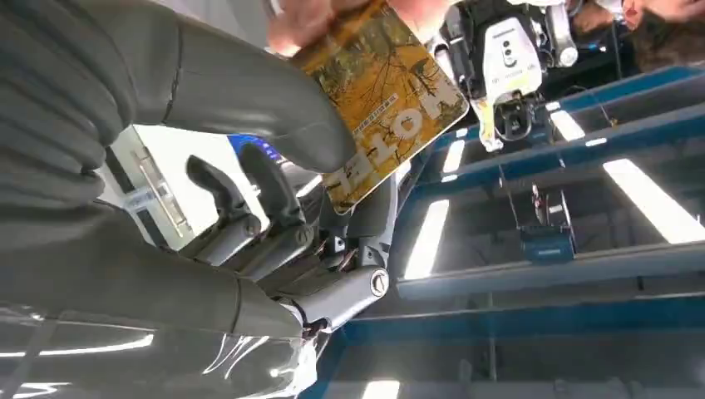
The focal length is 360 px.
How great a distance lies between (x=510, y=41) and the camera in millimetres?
1839

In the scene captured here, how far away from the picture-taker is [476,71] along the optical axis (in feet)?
6.501

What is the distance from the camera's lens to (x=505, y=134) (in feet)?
6.722

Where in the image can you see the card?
[379,100]

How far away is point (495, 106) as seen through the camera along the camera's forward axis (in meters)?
1.995

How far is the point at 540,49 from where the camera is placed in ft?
6.349

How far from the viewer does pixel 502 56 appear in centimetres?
186.7

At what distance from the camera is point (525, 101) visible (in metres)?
2.006
